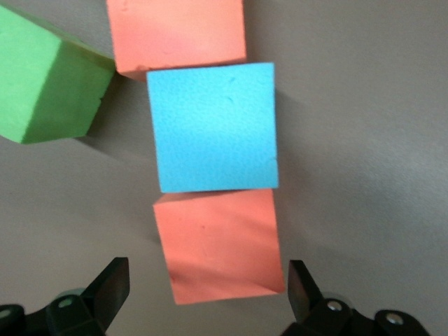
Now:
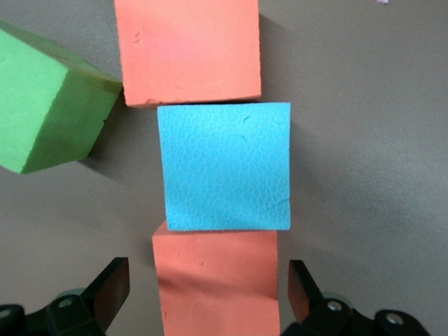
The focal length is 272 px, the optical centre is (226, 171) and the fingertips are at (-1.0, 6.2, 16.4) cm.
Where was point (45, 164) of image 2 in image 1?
[45, 136]
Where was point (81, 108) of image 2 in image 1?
[77, 81]
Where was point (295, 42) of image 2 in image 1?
[282, 14]
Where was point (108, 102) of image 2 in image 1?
[103, 79]
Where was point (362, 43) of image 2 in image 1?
[348, 12]
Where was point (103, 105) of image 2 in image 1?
[99, 81]
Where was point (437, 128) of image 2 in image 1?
[425, 94]
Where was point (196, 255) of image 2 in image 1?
[195, 219]
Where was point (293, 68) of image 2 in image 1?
[281, 39]
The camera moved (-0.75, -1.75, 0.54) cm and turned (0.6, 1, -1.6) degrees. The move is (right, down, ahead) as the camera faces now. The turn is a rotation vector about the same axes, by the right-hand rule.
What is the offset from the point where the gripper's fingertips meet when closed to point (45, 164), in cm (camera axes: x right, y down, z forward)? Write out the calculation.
Same point in image 1: (45, 136)
Lens distortion: small
Without the rotation = (45, 136) rotated by (-0.6, -1, 1.6) degrees = (39, 133)
Disparity in y = 133 - 164 = -31 px
Pixels from centre = 133 - 171 = -38 px
Depth = (focal length * move down - pixels from centre * move ahead) / disparity = (272 * (-1.75) - (-38) * 0.54) / (-31) = (-476 - (-20.52)) / (-31) = -455.48 / (-31) = 14.7 cm
Right of the camera = (x - centre x) * depth / focal length = (45 - 226) * 14.7 / 272 = -9.8 cm
Down from the camera = (y - centre y) * depth / focal length = (164 - 171) * 14.7 / 272 = -0.4 cm
From the fingertips = (right, down, depth) - fingertips = (-9.8, -0.4, 14.7) - (-1.0, 6.2, 16.4) = (-8.8, -6.6, -1.7) cm
Between the fingers? no
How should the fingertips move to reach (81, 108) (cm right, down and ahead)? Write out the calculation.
Same point in image 1: (77, 81)
Lens distortion: small
Without the rotation = (77, 81) rotated by (-0.6, -1, 1.6) degrees = (74, 79)
Disparity in y = 79 - 108 = -29 px
Pixels from centre = 79 - 171 = -92 px
Depth = (focal length * move down - pixels from centre * move ahead) / disparity = (272 * (-1.75) - (-92) * 0.54) / (-29) = (-476 - (-49.68)) / (-29) = -426.32 / (-29) = 14.7 cm
Right of the camera = (x - centre x) * depth / focal length = (81 - 226) * 14.7 / 272 = -7.8 cm
Down from the camera = (y - centre y) * depth / focal length = (108 - 171) * 14.7 / 272 = -3.4 cm
From the fingertips = (right, down, depth) - fingertips = (-7.8, -3.4, 14.7) - (-1.0, 6.2, 16.4) = (-6.8, -9.6, -1.7) cm
Between the fingers? no
